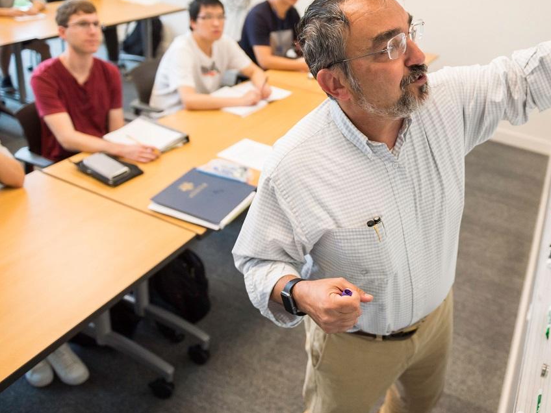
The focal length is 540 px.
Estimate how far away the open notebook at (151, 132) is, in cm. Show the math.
Edges: (104, 136), (188, 140)
Physical size ~ 39.2 cm
Size in pixels = sqrt((188 - 104)**2 + (140 - 136)**2) = 84 px
Distance from the camera = focal length * physical size / size in pixels = 540 * 39.2 / 84 = 252.0 cm
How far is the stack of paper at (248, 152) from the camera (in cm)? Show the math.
Edges: (218, 153), (263, 168)
Physical size ~ 22.0 cm
Size in pixels = sqrt((263 - 218)**2 + (168 - 153)**2) = 47 px
Distance from the camera = focal length * physical size / size in pixels = 540 * 22.0 / 47 = 252.8 cm
